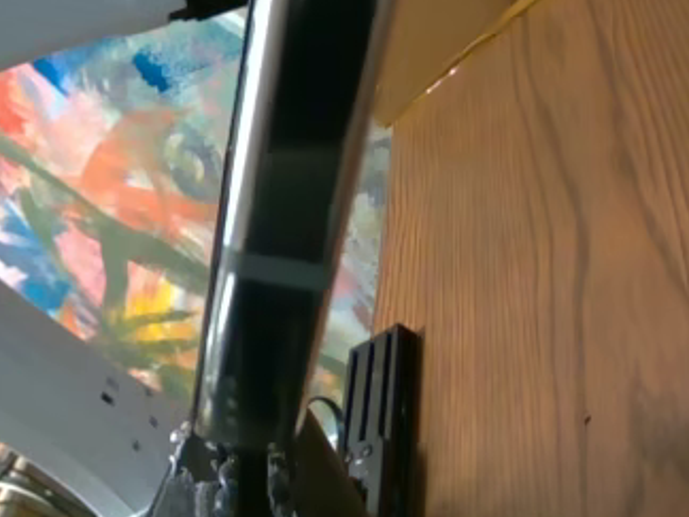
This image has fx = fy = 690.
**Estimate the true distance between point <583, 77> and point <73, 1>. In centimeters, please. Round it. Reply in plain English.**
The estimated distance from point <73, 1> to point <583, 77> is 49 cm.

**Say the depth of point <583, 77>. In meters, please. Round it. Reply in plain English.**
Point <583, 77> lies at roughly 0.60 m from the camera.

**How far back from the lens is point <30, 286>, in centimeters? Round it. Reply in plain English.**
The estimated depth of point <30, 286> from the camera is 127 cm.

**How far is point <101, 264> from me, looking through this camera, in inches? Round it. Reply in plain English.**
Point <101, 264> sits 47 in from the camera.

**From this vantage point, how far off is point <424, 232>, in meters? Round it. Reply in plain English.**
Seen from the camera, point <424, 232> lies at a depth of 0.67 m.

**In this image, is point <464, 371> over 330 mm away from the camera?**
yes

